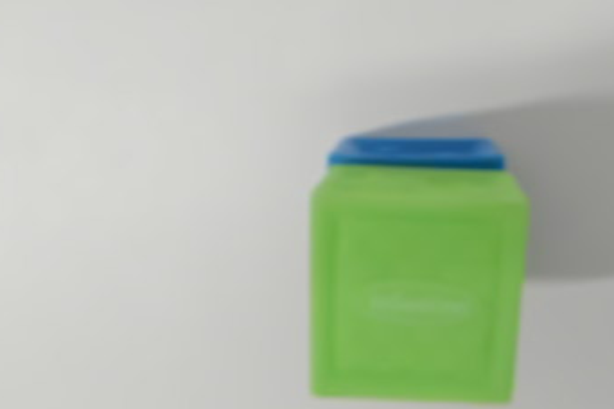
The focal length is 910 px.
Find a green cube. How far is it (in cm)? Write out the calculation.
Location: (419, 230)
Edge pixels: (313, 270), (523, 270)
Size in pixels = 523 - 313 = 210 px
True size ≈ 5.3 cm
Distance from the camera = focal length · true size / size in pixels = 910 · 5.3 / 210 = 23.0 cm
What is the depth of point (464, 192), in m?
0.233
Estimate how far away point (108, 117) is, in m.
0.316
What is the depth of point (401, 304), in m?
0.230
